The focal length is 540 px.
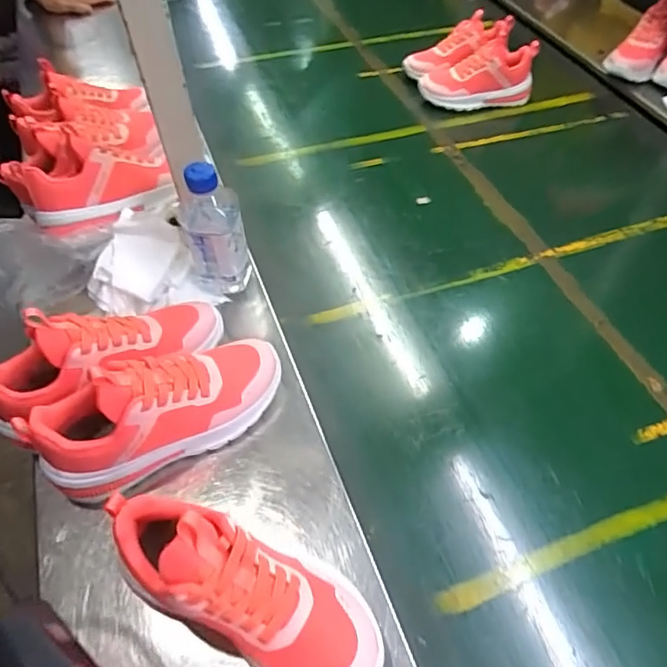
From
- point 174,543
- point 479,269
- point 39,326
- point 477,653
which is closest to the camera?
point 174,543

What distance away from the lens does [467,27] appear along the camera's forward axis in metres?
0.952

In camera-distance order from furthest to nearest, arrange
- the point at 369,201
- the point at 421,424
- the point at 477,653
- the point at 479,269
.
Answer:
the point at 369,201
the point at 479,269
the point at 421,424
the point at 477,653

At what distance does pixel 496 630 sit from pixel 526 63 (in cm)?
87.3

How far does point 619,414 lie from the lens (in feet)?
1.875

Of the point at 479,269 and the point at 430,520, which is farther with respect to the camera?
the point at 479,269

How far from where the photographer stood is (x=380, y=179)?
0.846 metres

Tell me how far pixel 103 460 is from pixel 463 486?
0.334m

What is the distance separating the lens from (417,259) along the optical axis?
73.4cm

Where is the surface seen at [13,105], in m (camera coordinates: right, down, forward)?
(-0.450, -0.324, 0.800)

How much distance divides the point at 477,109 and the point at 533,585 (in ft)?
2.580

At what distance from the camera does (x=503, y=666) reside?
0.442m

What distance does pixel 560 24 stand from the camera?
52.50 inches

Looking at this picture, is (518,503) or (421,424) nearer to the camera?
(518,503)

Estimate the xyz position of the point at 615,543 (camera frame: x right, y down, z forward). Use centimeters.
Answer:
(27.0, 20.0, 49.4)

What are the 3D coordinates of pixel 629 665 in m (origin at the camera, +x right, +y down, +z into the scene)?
(0.249, 0.279, 0.436)

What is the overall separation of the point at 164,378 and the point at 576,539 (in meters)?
0.412

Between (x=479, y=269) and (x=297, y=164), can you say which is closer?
(x=479, y=269)

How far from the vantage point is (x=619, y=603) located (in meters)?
0.463

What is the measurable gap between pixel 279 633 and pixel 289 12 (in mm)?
1216

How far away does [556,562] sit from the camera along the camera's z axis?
486 mm

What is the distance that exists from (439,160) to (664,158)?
0.531 m

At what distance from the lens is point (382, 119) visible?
37.35 inches
